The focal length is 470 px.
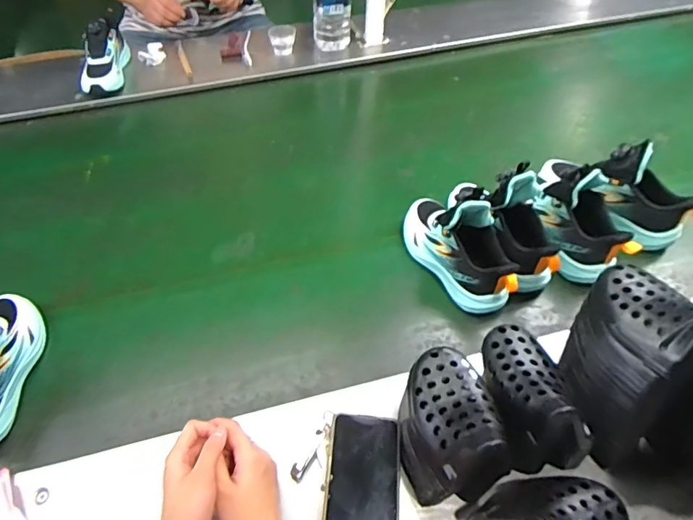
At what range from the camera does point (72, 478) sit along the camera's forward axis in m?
0.490

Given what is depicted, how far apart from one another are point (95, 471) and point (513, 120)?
37.46 inches

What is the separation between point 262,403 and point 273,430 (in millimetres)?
55

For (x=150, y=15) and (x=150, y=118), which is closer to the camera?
(x=150, y=118)

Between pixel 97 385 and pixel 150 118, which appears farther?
pixel 150 118

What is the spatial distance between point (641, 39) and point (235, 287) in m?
1.175

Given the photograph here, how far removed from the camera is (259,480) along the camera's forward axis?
44.5 cm

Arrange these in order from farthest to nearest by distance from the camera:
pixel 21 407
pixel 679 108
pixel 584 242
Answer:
1. pixel 679 108
2. pixel 584 242
3. pixel 21 407

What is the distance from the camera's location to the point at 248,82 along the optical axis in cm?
107.2

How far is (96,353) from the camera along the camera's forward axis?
0.610 meters

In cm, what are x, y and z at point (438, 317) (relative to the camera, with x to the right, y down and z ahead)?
(12.9, 8.2, 68.2)

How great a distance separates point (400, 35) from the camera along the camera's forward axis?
1.183m

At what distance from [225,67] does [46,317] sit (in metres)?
0.704

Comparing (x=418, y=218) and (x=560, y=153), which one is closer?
(x=418, y=218)

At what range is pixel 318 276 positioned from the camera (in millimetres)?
713

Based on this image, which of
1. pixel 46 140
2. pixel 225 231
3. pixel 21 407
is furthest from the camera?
pixel 46 140

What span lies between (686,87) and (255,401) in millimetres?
1120

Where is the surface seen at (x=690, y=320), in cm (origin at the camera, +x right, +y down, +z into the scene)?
(30.2, 5.4, 44.2)

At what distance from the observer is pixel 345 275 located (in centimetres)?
72.1

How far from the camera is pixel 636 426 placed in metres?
0.486

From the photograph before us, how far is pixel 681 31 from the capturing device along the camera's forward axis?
4.018 ft

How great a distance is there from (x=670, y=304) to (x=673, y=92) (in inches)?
32.22

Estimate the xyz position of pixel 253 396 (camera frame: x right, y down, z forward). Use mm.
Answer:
(-120, 173, 583)
